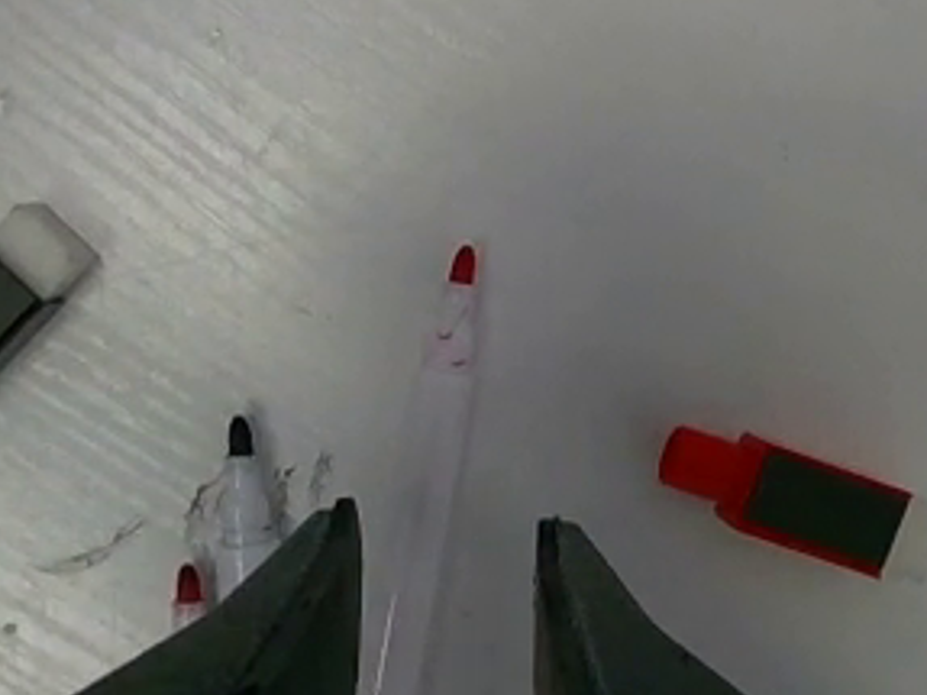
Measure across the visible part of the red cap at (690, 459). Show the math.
Real size ≈ 1.1 cm
Endpoints: (663, 451), (740, 476)
Size in the image = √((740 − 663)² + (476 − 451)²) = 81 px
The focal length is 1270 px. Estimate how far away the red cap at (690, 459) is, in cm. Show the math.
Distance from the camera = focal length × real size ÷ size in the image = 1270 × 1.1 ÷ 81 = 17.2 cm
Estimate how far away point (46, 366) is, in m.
0.178
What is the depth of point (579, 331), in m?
0.183
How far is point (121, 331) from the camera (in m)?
0.178
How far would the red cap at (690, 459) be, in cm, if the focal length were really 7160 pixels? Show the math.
Distance from the camera = focal length × real size ÷ size in the image = 7160 × 1.1 ÷ 81 = 97.2 cm
